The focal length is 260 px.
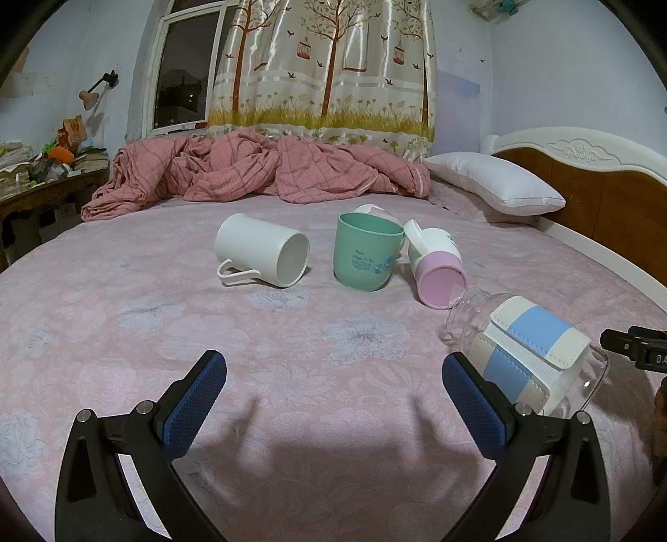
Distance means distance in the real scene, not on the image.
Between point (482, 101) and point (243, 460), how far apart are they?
1.852 m

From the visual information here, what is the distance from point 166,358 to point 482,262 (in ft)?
1.723

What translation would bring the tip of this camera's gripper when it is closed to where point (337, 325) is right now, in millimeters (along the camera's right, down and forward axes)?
(5, 11, 116)

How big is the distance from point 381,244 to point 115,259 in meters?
0.461

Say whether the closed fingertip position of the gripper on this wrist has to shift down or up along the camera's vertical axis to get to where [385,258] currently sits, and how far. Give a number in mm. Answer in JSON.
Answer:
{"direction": "up", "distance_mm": 60}

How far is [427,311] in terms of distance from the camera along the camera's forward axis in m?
0.280

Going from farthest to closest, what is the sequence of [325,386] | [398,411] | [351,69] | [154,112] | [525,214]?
[154,112]
[351,69]
[525,214]
[325,386]
[398,411]

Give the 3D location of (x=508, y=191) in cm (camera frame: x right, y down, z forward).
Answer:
(58.6, -28.9, 67.5)

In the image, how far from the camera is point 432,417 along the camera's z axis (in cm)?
14.6

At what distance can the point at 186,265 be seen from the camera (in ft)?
1.132

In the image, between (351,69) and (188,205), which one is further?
(351,69)

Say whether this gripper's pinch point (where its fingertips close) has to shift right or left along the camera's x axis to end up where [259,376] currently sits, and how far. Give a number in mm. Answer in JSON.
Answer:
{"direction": "left", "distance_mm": 55}

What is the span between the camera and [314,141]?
1030mm

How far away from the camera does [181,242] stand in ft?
1.437

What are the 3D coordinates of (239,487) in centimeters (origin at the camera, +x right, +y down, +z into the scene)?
(-4.8, 10.8, 9.3)

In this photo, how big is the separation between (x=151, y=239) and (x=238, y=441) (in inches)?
19.43

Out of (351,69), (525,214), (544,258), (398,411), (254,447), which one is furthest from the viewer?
(351,69)

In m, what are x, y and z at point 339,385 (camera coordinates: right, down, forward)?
(0.005, 0.078, 0.176)

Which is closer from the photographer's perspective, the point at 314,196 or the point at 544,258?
the point at 544,258

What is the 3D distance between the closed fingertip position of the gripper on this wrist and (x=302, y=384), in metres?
0.064

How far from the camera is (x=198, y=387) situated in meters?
0.078

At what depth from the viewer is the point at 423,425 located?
0.141 m

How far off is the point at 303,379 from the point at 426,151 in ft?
4.407

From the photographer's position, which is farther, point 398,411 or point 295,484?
point 398,411

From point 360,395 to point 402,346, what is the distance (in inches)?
2.86

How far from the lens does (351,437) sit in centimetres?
13.3

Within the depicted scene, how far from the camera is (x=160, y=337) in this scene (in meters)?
0.195
